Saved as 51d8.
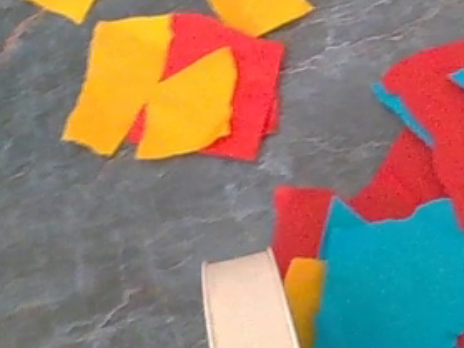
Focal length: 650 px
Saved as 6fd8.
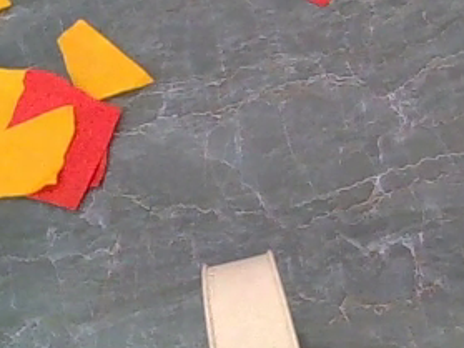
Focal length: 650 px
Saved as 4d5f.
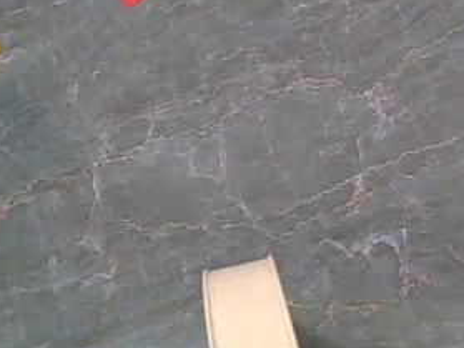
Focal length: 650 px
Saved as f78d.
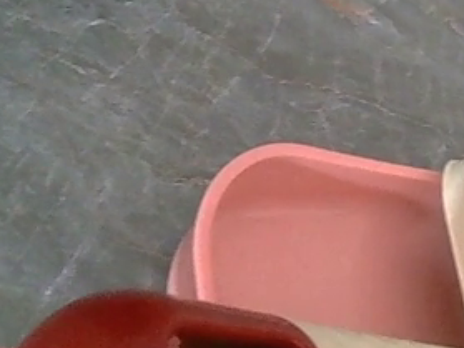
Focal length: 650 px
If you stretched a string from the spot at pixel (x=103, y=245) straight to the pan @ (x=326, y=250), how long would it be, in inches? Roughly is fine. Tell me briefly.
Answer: Estimated: 3 inches.
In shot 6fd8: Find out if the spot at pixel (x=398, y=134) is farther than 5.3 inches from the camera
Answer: Yes.
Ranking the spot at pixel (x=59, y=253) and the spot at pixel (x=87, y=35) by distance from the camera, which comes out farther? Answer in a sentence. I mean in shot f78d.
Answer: The spot at pixel (x=87, y=35) is further.
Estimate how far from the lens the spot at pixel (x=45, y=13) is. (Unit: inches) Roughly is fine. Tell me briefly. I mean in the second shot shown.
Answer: Looks like 15 inches.
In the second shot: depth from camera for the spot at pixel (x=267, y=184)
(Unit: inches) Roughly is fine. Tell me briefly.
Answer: Close to 12 inches.
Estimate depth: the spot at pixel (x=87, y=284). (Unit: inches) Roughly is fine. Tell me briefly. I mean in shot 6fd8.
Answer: Somewhere near 12 inches.
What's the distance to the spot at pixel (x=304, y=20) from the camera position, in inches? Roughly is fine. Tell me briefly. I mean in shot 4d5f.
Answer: Close to 13 inches.
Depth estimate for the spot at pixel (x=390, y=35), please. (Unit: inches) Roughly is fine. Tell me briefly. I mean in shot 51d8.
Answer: Somewhere near 11 inches.
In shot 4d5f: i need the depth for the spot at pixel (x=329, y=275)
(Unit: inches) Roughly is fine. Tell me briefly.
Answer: Depth: 11 inches.
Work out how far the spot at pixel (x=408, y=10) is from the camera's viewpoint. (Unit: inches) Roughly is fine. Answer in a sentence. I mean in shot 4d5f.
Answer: It's roughly 12 inches from the lens.
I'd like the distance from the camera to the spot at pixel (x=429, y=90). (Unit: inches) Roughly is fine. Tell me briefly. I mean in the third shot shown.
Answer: Around 11 inches.
